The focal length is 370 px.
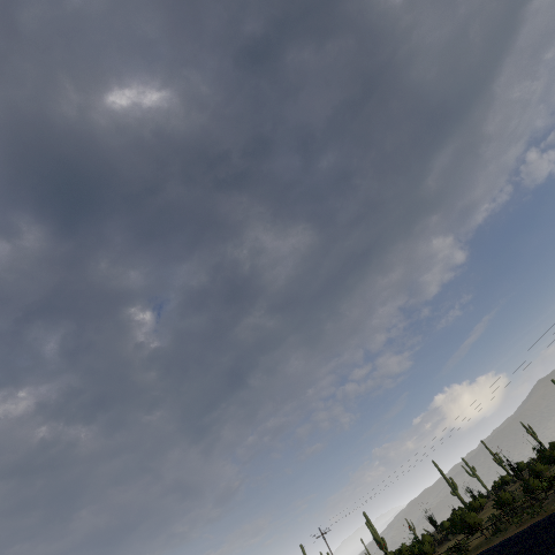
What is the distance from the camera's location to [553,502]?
23.4 meters

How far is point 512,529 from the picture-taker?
24742mm

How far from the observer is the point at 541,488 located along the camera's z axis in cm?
2963

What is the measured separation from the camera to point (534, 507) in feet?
78.8

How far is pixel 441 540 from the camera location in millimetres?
44474

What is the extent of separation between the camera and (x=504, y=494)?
35982 mm

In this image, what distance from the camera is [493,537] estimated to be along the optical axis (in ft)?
86.6

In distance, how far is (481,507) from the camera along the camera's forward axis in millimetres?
49606
